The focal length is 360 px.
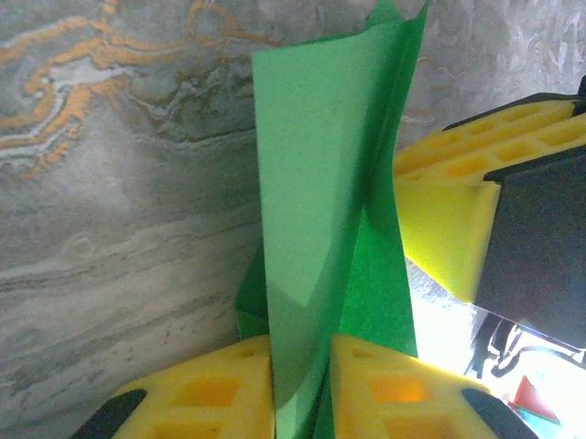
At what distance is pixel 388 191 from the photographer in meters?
0.096

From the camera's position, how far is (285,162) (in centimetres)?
6.6

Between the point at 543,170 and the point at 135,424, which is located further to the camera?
the point at 543,170

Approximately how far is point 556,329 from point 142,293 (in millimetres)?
105

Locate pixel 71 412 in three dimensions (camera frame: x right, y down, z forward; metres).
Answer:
(-0.042, 0.036, 0.066)

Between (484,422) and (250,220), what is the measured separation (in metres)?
0.059

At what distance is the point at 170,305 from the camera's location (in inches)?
2.97

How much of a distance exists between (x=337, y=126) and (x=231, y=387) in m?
0.057

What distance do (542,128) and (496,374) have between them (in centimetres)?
36.3

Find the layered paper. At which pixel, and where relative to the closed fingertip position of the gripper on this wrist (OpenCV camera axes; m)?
(311,183), offset (0.002, -0.043, -0.019)

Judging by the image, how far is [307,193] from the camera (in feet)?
0.240

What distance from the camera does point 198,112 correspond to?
69 millimetres

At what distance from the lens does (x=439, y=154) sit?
0.365ft

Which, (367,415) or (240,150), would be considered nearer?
(367,415)

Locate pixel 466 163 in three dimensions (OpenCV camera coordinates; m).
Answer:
(0.047, -0.016, 0.099)

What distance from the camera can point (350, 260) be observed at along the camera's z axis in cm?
10.2

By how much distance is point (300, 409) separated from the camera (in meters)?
0.090
